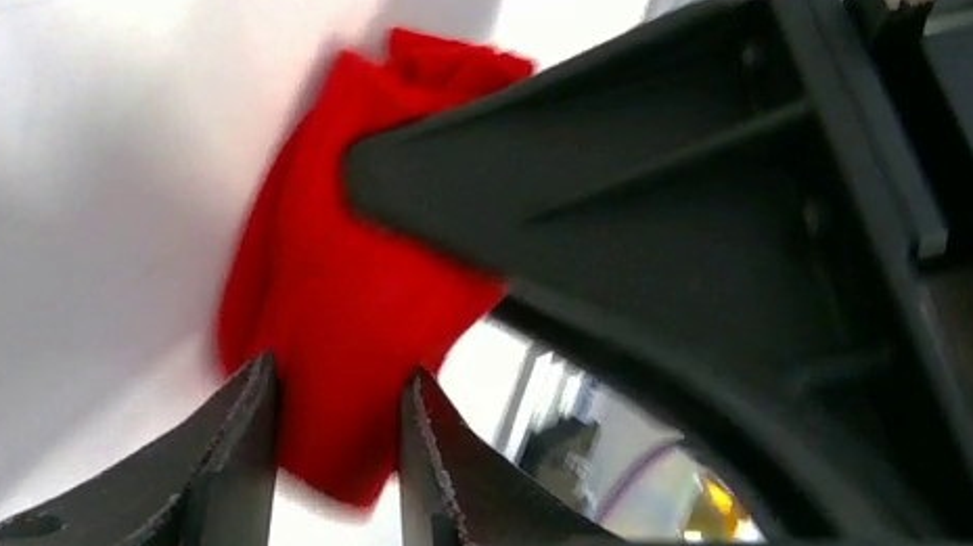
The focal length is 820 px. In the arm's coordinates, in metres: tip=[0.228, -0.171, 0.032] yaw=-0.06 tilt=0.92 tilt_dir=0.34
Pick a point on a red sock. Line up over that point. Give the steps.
Red sock: pixel (354, 304)
Going straight down, the gripper lands at: (339, 380)
Error right in the picture ~ 0.005 m
Error up in the picture ~ 0.013 m
Picture right, in the arm's axes = (cos(yaw), sin(yaw)) = (cos(-0.06), sin(-0.06)) = (0.998, -0.060)
Picture up, in the arm's axes = (-sin(yaw), cos(yaw)) = (0.060, 0.998)
Move = error right * picture right + error up * picture up = 0.005 * (0.998, -0.060) + 0.013 * (0.060, 0.998) = (0.006, 0.013) m
Goal = tip + move = (0.228, -0.171) + (0.006, 0.013) = (0.234, -0.158) m
Length of the move = sqrt(0.006**2 + 0.013**2) = 0.014 m
Lined up to begin with (within 0.02 m)? 0.014 < 0.02, so yes
